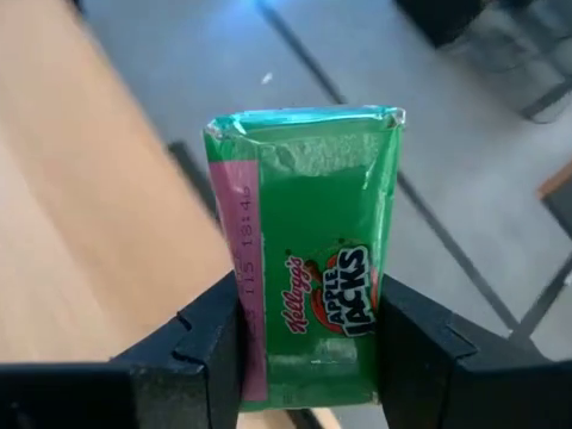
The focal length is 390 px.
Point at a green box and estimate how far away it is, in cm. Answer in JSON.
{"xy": [308, 249], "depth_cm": 7.9}
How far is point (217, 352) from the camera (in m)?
0.07
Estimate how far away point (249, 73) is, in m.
1.80
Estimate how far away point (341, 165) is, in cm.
7.6
